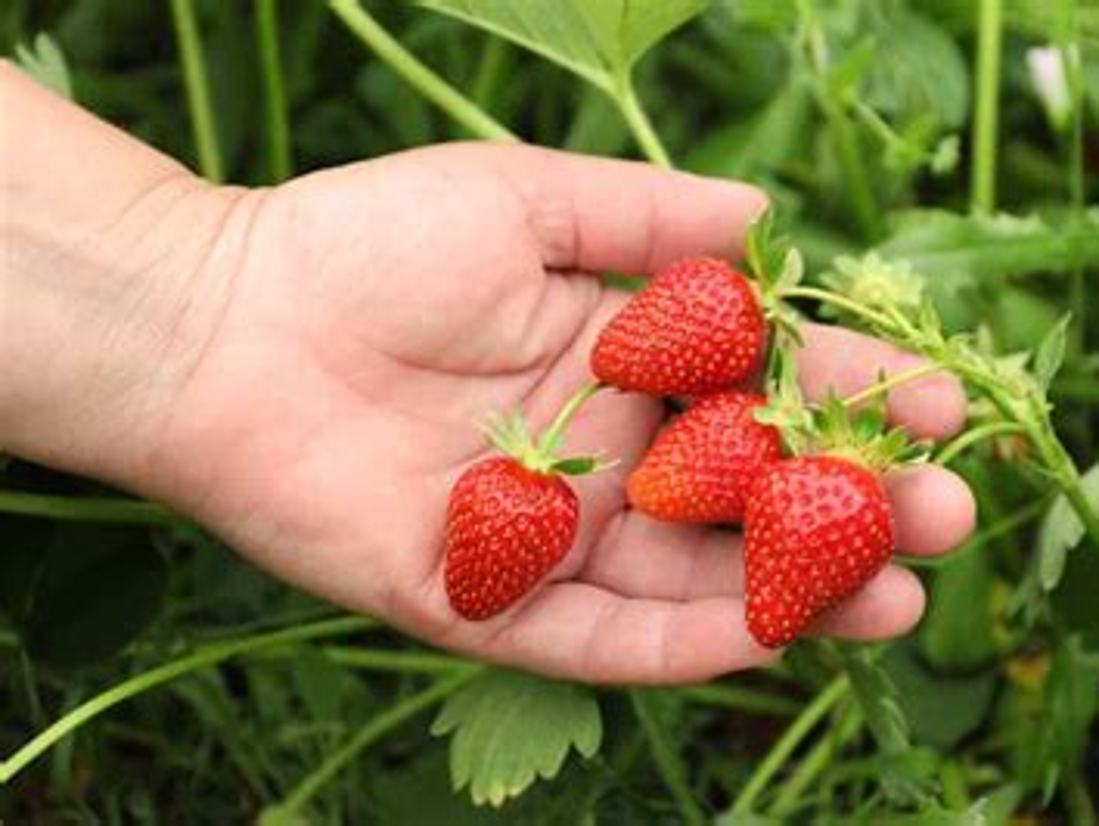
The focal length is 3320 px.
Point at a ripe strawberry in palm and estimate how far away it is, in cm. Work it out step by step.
Position in the image: (510, 520)
Edges: (467, 616), (594, 386)
Span in the image = √((594 − 467)² + (616 − 386)²) = 263 px
Real span ≈ 5.6 cm
Depth = focal length × real span / span in the image = 3320 × 5.6 / 263 = 70.7 cm
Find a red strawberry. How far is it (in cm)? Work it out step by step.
Position in the image: (811, 541)
Edges: (759, 641), (852, 464)
Span in the image = √((852 − 759)² + (641 − 464)²) = 200 px
Real span ≈ 4.1 cm
Depth = focal length × real span / span in the image = 3320 × 4.1 / 200 = 68.1 cm
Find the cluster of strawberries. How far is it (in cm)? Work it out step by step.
Position in the image: (684, 467)
Edges: (457, 482), (880, 464)
Span in the image = √((880 − 457)² + (482 − 464)²) = 423 px
Real span ≈ 9.0 cm
Depth = focal length × real span / span in the image = 3320 × 9.0 / 423 = 70.6 cm
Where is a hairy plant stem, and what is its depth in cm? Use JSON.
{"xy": [1050, 467], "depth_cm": 71.1}
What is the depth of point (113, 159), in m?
0.755
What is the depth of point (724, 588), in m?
0.747
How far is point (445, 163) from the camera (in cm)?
75.7
